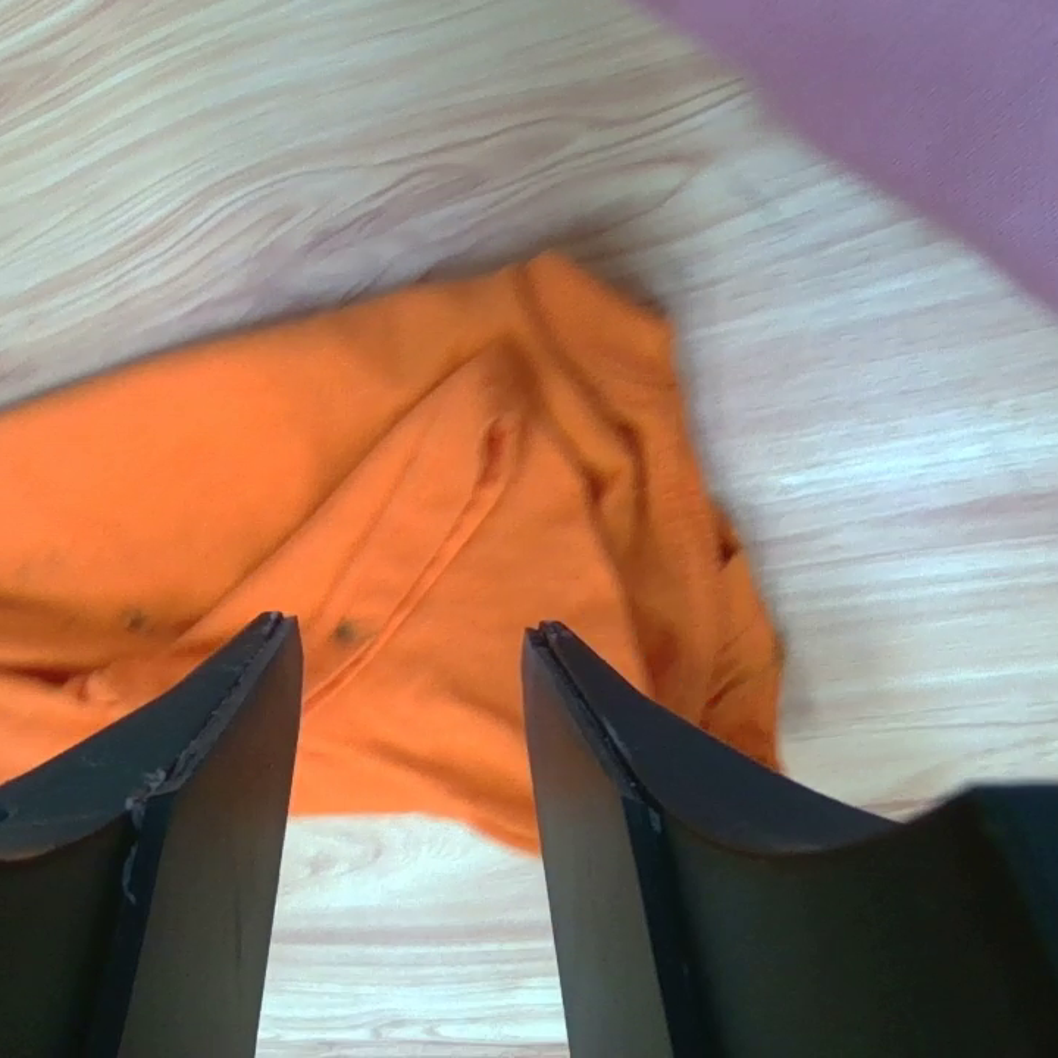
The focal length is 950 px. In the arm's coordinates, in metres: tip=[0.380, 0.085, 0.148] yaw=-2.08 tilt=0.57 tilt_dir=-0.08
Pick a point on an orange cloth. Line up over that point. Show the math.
Orange cloth: at (397, 468)
Where the gripper would land: (529, 430)
Error right in the picture: about -0.038 m
Error up in the picture: about -0.013 m
Picture right, in the arm's axes = (cos(yaw), sin(yaw)) = (cos(-2.08), sin(-2.08)) = (-0.487, -0.873)
Picture up, in the arm's axes = (-sin(yaw), cos(yaw)) = (0.873, -0.487)
Move = error right * picture right + error up * picture up = -0.038 * (-0.487, -0.873) + (-0.013) * (0.873, -0.487) = (0.007, 0.040) m
New position = tip + move = (0.380, 0.085) + (0.007, 0.040) = (0.387, 0.125) m
Distance to move = sqrt(0.007^2 + 0.040^2) = 0.041 m
Lined up before moving (within 0.02 m)? 0.041 >= 0.02, so no
